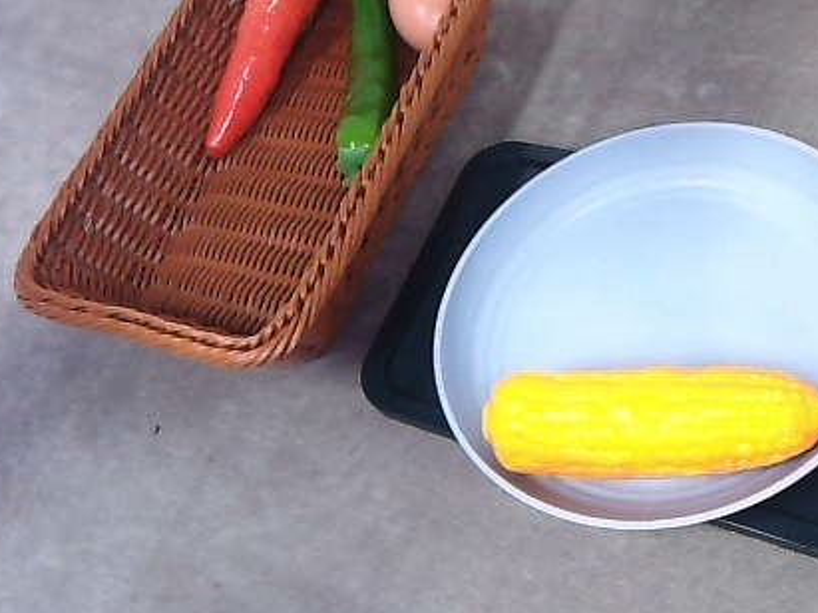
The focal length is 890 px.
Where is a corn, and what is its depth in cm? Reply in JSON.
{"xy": [661, 418], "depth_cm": 34.0}
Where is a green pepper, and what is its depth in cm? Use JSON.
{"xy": [361, 76], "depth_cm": 48.2}
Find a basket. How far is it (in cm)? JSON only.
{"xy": [204, 237], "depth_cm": 51.4}
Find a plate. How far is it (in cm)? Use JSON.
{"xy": [673, 223], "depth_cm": 42.2}
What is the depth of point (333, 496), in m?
0.43
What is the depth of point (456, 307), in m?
0.41
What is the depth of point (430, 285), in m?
0.46
